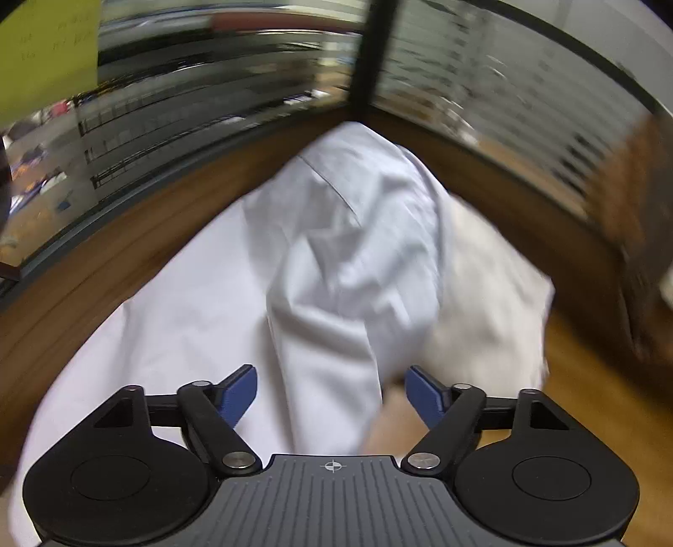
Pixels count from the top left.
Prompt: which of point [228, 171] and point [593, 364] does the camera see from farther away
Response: point [593, 364]

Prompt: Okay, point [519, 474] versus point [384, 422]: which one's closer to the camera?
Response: point [519, 474]

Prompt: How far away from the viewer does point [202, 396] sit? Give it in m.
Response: 0.084

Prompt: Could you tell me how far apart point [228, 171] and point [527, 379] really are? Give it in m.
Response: 0.353

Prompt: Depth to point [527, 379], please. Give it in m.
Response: 0.256

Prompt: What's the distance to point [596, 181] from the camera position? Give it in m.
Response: 0.259

